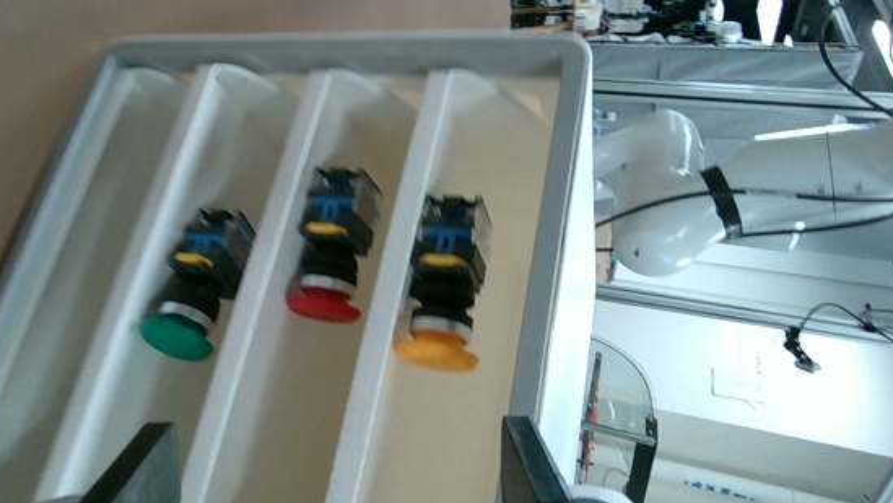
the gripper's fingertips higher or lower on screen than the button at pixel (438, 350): Lower.
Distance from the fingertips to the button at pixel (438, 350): 11 centimeters.
